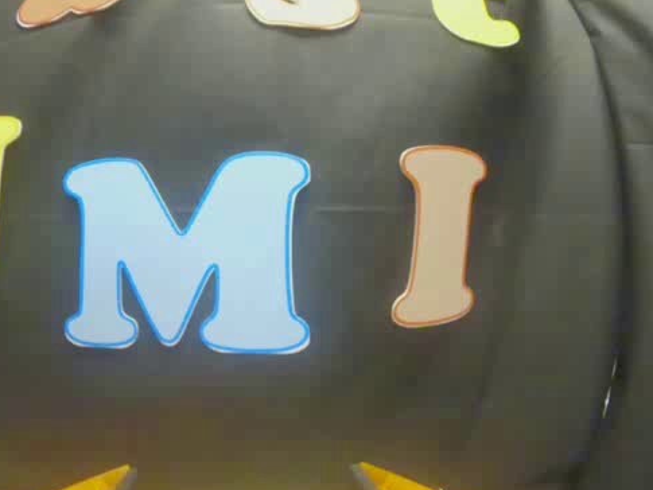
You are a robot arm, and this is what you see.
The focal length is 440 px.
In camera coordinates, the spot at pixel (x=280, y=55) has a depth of 0.68 m.
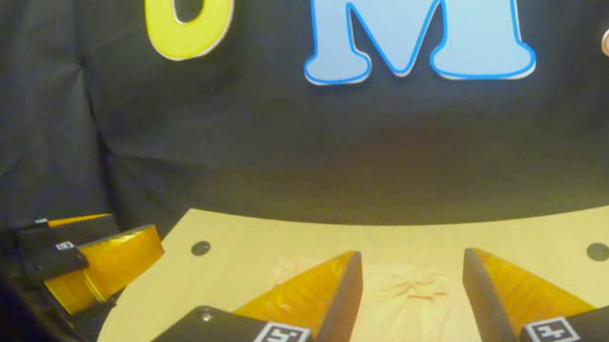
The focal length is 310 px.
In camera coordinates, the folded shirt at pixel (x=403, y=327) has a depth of 0.40 m.
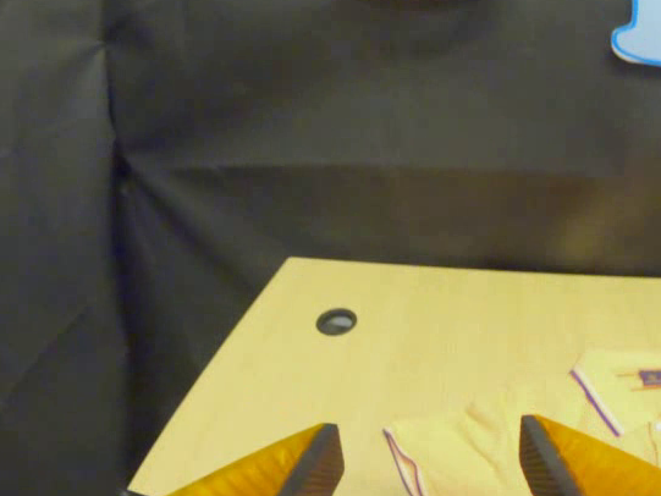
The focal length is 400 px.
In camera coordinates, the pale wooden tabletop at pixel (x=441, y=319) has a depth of 0.50 m.
